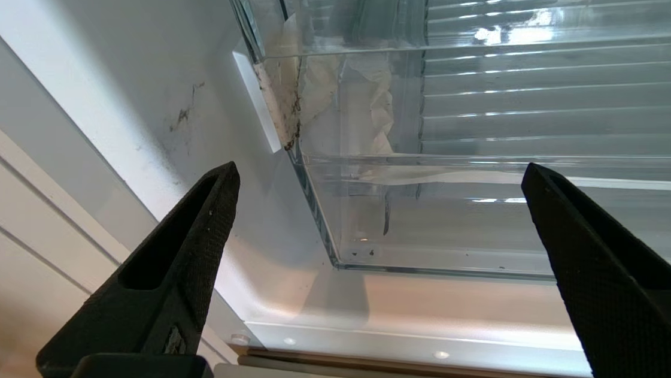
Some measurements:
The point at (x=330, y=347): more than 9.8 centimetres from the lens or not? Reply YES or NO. YES
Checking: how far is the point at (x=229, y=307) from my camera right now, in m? about 0.24 metres
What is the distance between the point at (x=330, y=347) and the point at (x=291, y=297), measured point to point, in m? about 0.04 metres
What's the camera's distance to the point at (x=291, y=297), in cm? about 24 centimetres
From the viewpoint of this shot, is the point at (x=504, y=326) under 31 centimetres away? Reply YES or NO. YES
